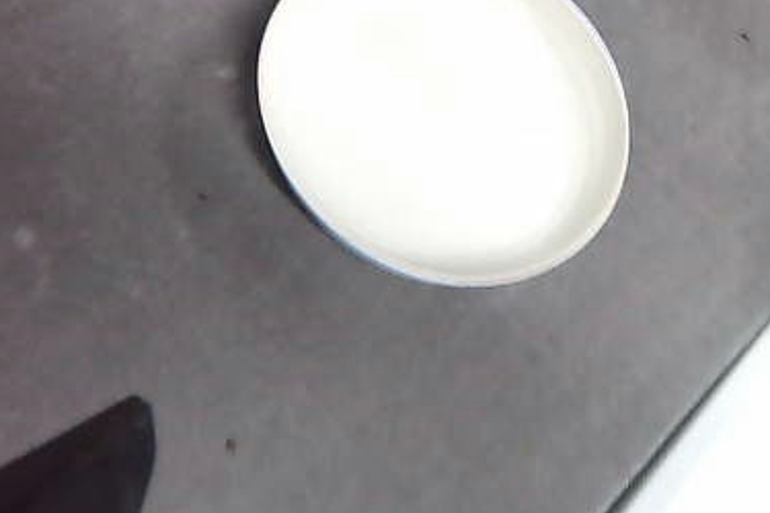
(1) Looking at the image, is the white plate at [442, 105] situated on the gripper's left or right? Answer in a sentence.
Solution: With respect to the fingers, the white plate at [442, 105] is located on the left.
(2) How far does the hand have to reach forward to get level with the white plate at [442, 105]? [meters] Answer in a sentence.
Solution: The axial distance from the jaws to the white plate at [442, 105] is 0.39 meters.
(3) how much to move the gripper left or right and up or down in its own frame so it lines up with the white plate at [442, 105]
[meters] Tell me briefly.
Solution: Shift 0.03 meters to the left and 0.06 meters down.
